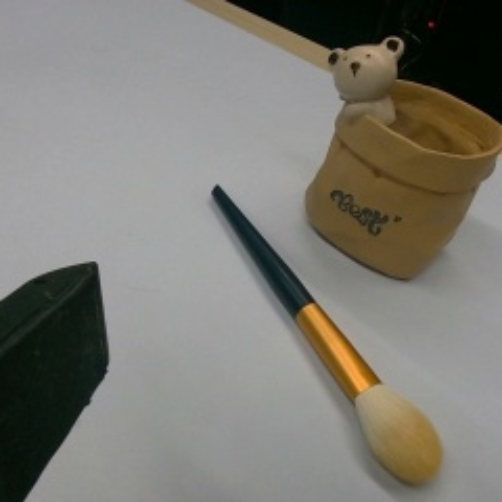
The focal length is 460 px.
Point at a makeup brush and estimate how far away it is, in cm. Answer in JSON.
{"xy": [396, 425], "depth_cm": 16.1}
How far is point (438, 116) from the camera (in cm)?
24.0
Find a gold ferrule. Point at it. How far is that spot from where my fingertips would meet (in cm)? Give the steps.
Where the fingertips would meet: at (321, 276), depth: about 11.2 cm
Gold ferrule: at (356, 377), depth: about 17.9 cm
Forward = object depth - fingertip depth = 17.9 - 11.2 = 6.7 cm
Right of the fingertips: about 1.9 cm
Down from the fingertips: about 4.4 cm
Total distance = sqrt(forward^2 + right^2 + down^2) = sqrt(6.7^2 + 1.9^2 + 4.4^2) = 8.2 cm
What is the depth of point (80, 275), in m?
0.074
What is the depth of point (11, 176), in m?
0.258
